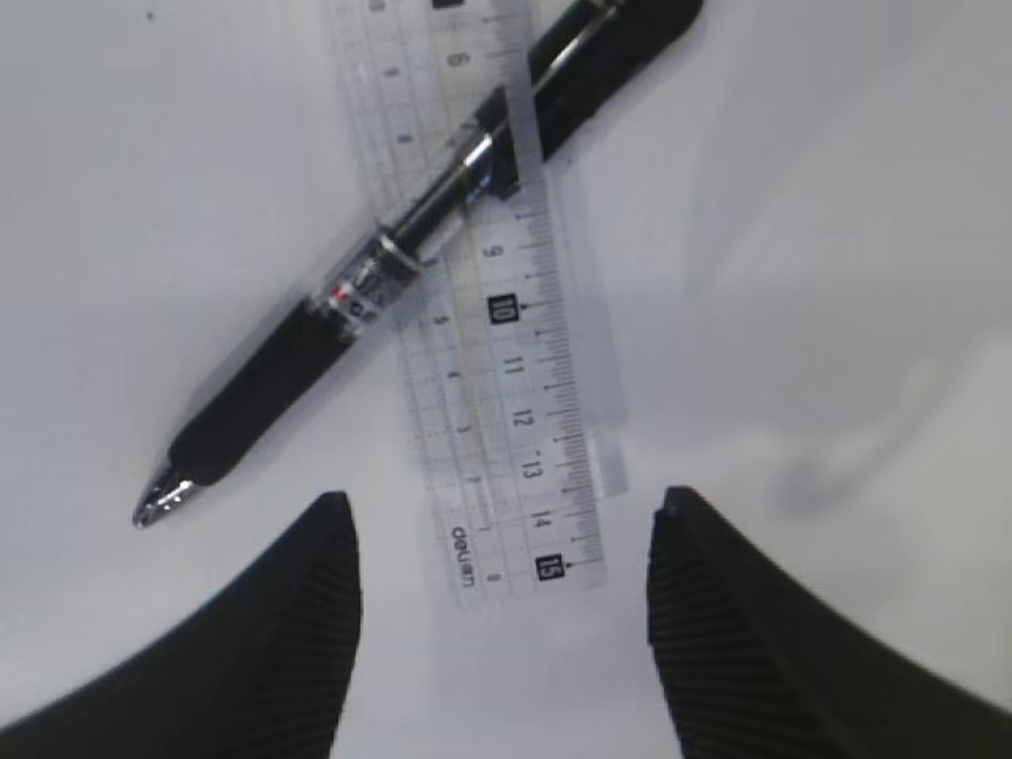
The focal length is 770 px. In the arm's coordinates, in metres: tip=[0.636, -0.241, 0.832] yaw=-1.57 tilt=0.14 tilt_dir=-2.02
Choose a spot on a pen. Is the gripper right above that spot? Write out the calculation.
Pen: at (421, 236)
Where the gripper would land: (477, 410)
Error right in the picture ≈ -0.009 m
Error up in the picture ≈ 0.035 m
Picture right, in the arm's axes = (cos(yaw), sin(yaw)) = (cos(-1.57), sin(-1.57)) = (0.001, -1.000)
Picture up, in the arm's axes = (-sin(yaw), cos(yaw)) = (1.000, 0.001)
Move = error right × picture right + error up × picture up = -0.009 × (0.001, -1.000) + 0.035 × (1.000, 0.001) = (0.035, 0.009) m
New position = tip + move = (0.636, -0.241) + (0.035, 0.009) = (0.671, -0.232) m
Length of the move = √(0.035² + 0.009²) = 0.036 m
Lined up (within 0.02 m)? 0.036 ≥ 0.02, so no
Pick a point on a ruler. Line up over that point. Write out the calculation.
Ruler: at (498, 302)
Where the gripper would land: (477, 410)
Error right in the picture ≈ 0.004 m
Error up in the picture ≈ 0.021 m
Picture right, in the arm's axes = (cos(yaw), sin(yaw)) = (cos(-1.57), sin(-1.57)) = (0.001, -1.000)
Picture up, in the arm's axes = (-sin(yaw), cos(yaw)) = (1.000, 0.001)
Move = error right × picture right + error up × picture up = 0.004 × (0.001, -1.000) + 0.021 × (1.000, 0.001) = (0.021, -0.004) m
New position = tip + move = (0.636, -0.241) + (0.021, -0.004) = (0.657, -0.245) m
Length of the move = √(0.021² + (-0.004)²) = 0.021 m
Lined up to begin with (within 0.02 m)? 0.021 ≥ 0.02, so no
